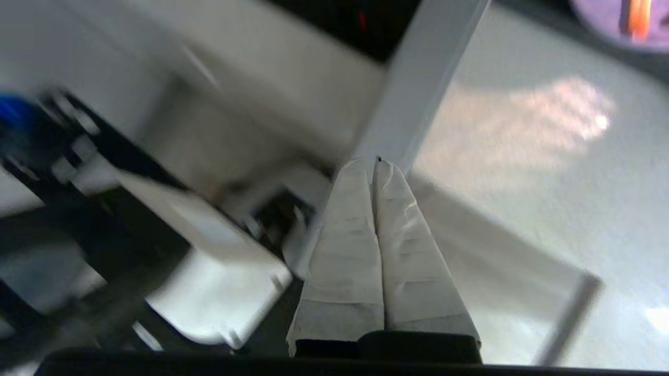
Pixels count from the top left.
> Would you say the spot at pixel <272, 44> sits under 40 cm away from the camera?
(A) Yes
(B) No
(B) No
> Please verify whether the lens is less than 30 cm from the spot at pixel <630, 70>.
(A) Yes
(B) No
(B) No
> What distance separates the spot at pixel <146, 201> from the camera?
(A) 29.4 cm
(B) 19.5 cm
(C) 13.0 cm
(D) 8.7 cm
(A) 29.4 cm
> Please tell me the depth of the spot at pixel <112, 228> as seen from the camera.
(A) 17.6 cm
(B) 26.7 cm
(B) 26.7 cm
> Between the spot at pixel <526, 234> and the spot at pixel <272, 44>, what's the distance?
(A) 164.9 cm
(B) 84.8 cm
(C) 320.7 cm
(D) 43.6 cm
(D) 43.6 cm
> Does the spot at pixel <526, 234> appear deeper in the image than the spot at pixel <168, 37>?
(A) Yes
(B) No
(B) No
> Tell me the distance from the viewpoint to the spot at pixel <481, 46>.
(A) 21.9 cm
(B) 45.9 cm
(B) 45.9 cm
